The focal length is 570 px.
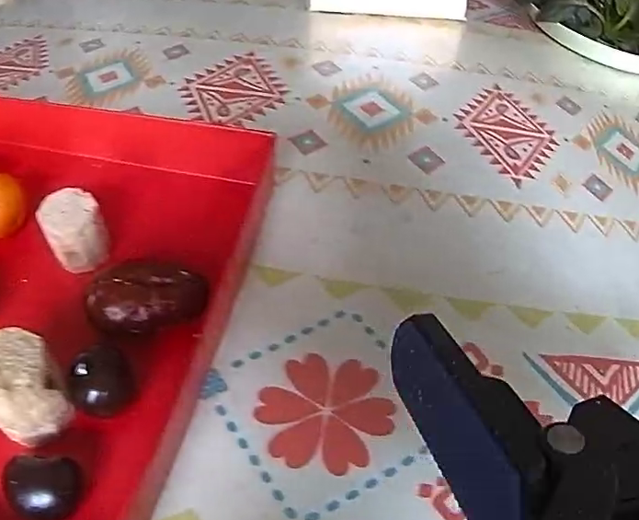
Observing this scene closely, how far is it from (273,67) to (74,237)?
21.7 centimetres

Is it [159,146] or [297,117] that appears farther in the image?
[297,117]

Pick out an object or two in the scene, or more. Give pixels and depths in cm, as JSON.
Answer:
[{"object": "red tray", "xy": [172, 135], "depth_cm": 28.3}, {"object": "pale rough lumps", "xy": [14, 382], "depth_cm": 16.3}, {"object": "large red date", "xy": [144, 296], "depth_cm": 21.4}]

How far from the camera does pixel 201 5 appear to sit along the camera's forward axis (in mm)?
453

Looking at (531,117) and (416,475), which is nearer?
(416,475)

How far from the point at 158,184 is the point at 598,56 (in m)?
0.382

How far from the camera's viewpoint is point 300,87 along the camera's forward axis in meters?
0.373

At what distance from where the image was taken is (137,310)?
213mm

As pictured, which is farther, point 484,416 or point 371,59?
point 371,59

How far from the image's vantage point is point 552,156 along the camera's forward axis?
0.342m

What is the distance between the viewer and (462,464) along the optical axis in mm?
90

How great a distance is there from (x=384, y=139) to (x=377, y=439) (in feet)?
0.623

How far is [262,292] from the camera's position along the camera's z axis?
0.258 metres

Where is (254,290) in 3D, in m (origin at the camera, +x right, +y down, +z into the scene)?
(-0.029, 0.014, 0.258)

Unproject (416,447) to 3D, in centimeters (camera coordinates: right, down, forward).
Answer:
(4.1, 7.4, 21.4)

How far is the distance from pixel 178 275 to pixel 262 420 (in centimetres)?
6.7

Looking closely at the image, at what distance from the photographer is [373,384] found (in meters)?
0.231

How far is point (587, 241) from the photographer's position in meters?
0.294
